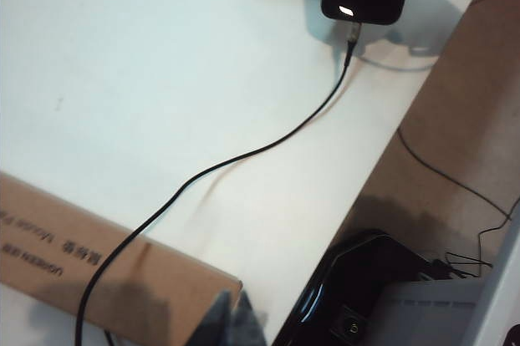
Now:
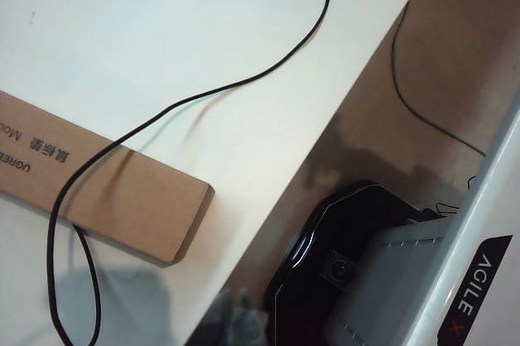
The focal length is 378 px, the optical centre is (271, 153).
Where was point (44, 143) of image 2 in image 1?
[76, 245]
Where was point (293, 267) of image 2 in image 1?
[302, 321]
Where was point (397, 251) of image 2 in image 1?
[411, 311]
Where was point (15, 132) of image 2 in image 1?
[47, 234]
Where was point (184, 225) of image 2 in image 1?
hidden
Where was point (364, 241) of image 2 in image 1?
[373, 295]
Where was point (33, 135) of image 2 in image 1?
[66, 237]
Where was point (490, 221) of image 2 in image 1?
[516, 308]
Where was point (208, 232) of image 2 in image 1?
hidden
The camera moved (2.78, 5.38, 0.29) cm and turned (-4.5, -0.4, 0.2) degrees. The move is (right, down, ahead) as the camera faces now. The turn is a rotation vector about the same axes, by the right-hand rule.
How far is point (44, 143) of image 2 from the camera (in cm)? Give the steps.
Match in image 1: (76, 245)
Lens distortion: small
With the camera's turn undone = (76, 245) rotated by (4.5, 0.4, -0.2) degrees = (83, 214)
Parallax in y = 214 − 143 = 71 px
Pixels from centre = 214 − 153 = 61 px
Depth = (focal length × move down − pixels from centre × move ahead) / parallax = (378 × 5.38 − 61 × 0.29) / 71 = (2033.64 − 17.69) / 71 = 2015.95 / 71 = 28.4 cm
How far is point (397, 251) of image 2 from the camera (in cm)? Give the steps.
Match in image 1: (411, 311)
Lens distortion: small
With the camera's turn undone = (411, 311) rotated by (4.5, 0.4, -0.2) degrees = (410, 277)
Parallax in y = 277 − 251 = 26 px
Pixels from centre = 277 − 153 = 124 px
Depth = (focal length × move down − pixels from centre × move ahead) / parallax = (378 × 5.38 − 124 × 0.29) / 26 = (2033.64 − 35.96) / 26 = 1997.68 / 26 = 76.8 cm
